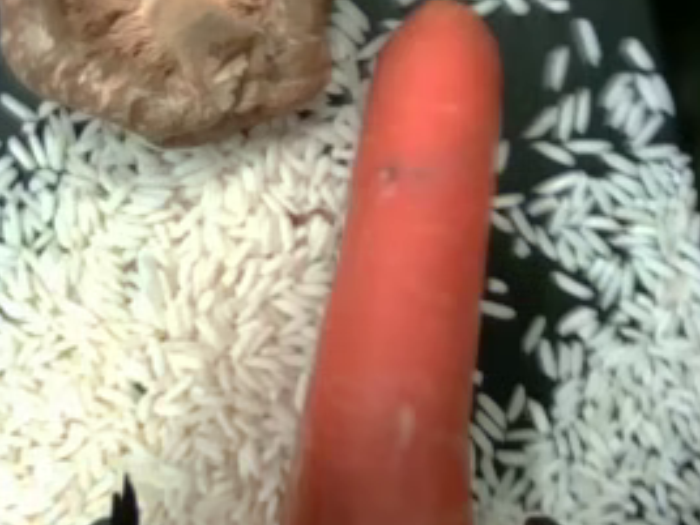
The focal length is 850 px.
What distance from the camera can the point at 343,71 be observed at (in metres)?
0.138

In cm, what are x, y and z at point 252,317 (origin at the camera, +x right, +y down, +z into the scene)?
(-1.7, 0.9, 14.3)

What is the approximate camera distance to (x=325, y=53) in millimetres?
124

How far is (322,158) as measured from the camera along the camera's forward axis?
5.50 inches

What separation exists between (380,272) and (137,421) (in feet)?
0.191

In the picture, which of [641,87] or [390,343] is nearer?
[390,343]

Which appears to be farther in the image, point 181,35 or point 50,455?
point 50,455

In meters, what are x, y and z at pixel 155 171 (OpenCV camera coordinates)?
(-0.032, -0.015, 0.140)

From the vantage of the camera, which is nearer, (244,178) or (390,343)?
(390,343)

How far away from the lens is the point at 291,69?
0.394 ft

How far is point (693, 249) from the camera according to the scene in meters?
0.143

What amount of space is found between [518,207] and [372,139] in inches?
1.22

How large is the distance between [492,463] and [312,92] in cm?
7.1

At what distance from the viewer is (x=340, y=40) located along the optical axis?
5.40 inches

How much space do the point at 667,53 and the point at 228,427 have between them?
0.313ft

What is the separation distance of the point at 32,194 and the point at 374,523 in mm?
81

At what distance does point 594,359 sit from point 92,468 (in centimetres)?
8.9

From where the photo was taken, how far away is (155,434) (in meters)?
0.146

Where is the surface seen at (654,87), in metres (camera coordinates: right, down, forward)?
(0.049, -0.029, 0.139)

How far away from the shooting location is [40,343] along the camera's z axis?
144 millimetres

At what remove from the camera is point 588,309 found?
14.4 centimetres
